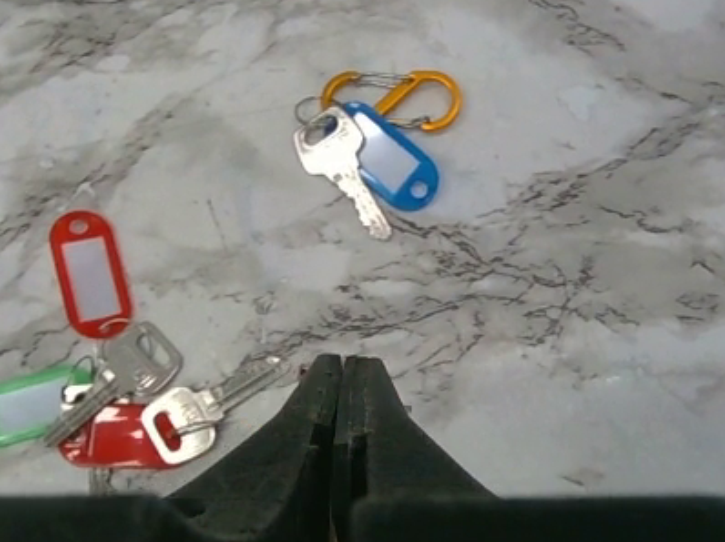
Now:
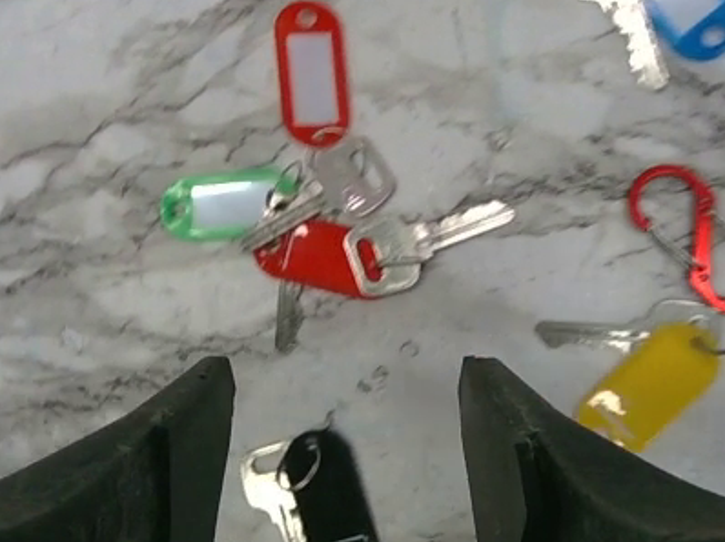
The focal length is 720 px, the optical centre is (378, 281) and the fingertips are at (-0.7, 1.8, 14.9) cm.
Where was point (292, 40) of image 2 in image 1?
[68, 248]
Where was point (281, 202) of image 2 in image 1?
[79, 394]
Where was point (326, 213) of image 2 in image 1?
[122, 396]
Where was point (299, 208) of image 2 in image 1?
[96, 396]
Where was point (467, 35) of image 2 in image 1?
[222, 219]
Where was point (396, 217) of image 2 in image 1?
[186, 387]
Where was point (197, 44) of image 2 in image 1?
out of view
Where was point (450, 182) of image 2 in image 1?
[230, 347]
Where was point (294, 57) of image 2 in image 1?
[71, 262]
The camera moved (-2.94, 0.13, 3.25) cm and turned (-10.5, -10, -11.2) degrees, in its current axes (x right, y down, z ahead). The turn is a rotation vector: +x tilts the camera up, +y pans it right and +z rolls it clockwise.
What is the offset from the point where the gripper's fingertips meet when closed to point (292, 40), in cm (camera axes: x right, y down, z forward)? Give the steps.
Same point in image 1: (68, 248)
Lens distortion: small
Corrected for the turn = (68, 248) rotated by (10.5, 10, 11.2) degrees = (225, 72)
Parallax in x = 225 - 292 = -67 px
Pixels from centre = 225 - 378 = -153 px
Depth = (focal length * move right - pixels from centre * move ahead) / parallax = (720 * (-2.94) - (-153) * 3.25) / (-67) = (-2116.8 - (-497.25)) / (-67) = -1619.55 / (-67) = 24.2 cm
Right of the camera = (x - centre x) * depth / focal length = (292 - 378) * 24.2 / 720 = -2.9 cm
Down from the camera = (y - centre y) * depth / focal length = (40 - 281) * 24.2 / 720 = -8.1 cm
Offset = (right, down, depth) - fingertips = (-2.9, -8.1, 24.2) - (-0.7, 1.8, 14.9) = (-2.2, -9.9, 9.3) cm
Would closing now pinch that exact spot? no
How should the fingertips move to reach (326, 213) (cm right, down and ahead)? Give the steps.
Same point in image 1: (122, 396)
Lens distortion: small
Corrected for the turn = (122, 396) rotated by (10.5, 10, 11.2) degrees = (254, 224)
Parallax in x = 254 - 326 = -72 px
Pixels from centre = 254 - 378 = -124 px
Depth = (focal length * move right - pixels from centre * move ahead) / parallax = (720 * (-2.94) - (-124) * 3.25) / (-72) = (-2116.8 - (-403)) / (-72) = -1713.8 / (-72) = 23.8 cm
Right of the camera = (x - centre x) * depth / focal length = (326 - 378) * 23.8 / 720 = -1.7 cm
Down from the camera = (y - centre y) * depth / focal length = (213 - 281) * 23.8 / 720 = -2.2 cm
Offset = (right, down, depth) - fingertips = (-1.7, -2.2, 23.8) - (-0.7, 1.8, 14.9) = (-1.0, -4.0, 8.9) cm
Would closing now pinch that exact spot? no
